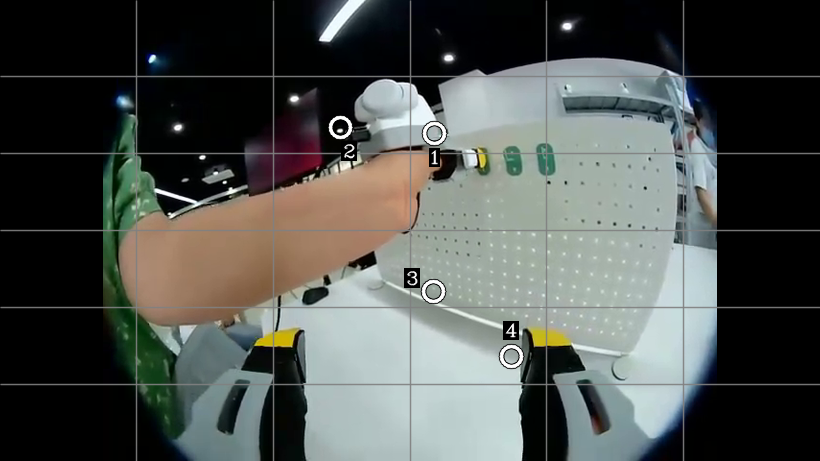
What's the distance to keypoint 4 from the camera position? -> around 28.1 cm
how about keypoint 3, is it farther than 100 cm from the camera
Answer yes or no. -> no
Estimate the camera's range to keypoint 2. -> around 389.7 cm
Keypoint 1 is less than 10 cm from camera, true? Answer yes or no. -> no
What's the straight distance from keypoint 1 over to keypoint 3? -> around 38.3 cm
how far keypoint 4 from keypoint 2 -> around 487.2 cm
